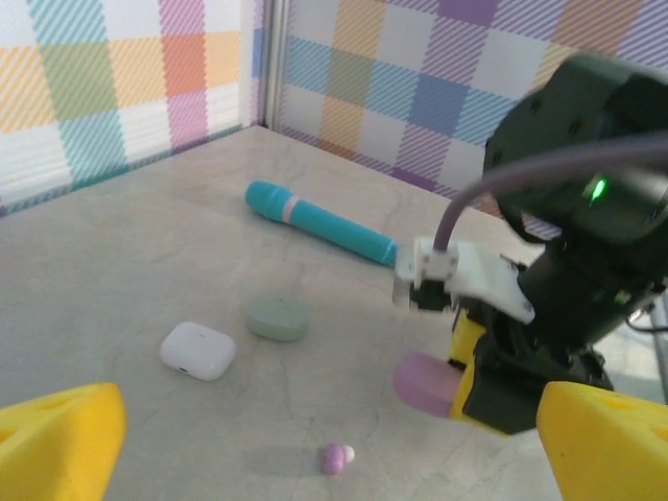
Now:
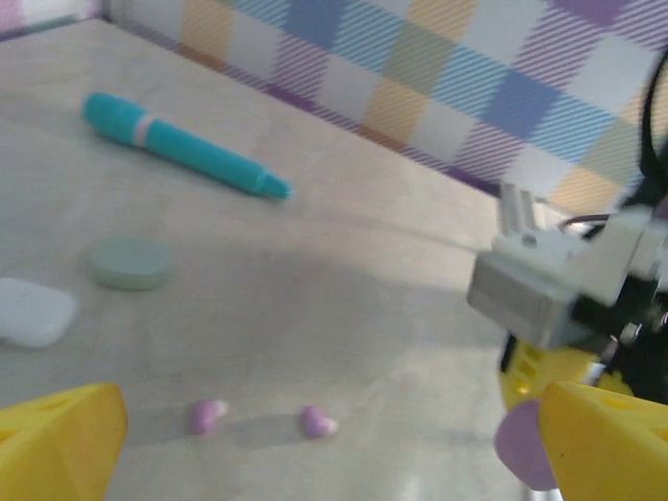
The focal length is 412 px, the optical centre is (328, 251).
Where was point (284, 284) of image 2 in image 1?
[409, 346]
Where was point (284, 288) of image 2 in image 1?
[409, 350]
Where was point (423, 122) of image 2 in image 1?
hidden
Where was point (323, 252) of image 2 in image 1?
[446, 318]
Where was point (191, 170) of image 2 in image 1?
[327, 242]
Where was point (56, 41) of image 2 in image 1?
[228, 144]
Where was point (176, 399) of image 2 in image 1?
[311, 439]
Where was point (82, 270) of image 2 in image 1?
[240, 321]
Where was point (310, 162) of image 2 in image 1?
[433, 235]
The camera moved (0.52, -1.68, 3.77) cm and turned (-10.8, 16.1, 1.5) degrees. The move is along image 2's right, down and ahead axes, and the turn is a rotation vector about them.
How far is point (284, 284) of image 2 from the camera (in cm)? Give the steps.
Match in image 1: (409, 346)
Lens distortion: small
With the camera's turn undone = (409, 346) rotated by (10.8, -16.1, -1.5) degrees = (293, 265)
Disparity in y = 265 - 284 = -19 px
Pixels from centre = 265 - 251 = 14 px
Depth = (focal length × move down - pixels from centre × move ahead) / disparity = (412 × (-1.68) - 14 × 3.77) / (-19) = (-692.16 - 52.78) / (-19) = -744.94 / (-19) = 39.2 cm
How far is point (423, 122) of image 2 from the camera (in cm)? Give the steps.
Match in image 1: hidden, so can't triangulate
Depth ≈ 68.9 cm
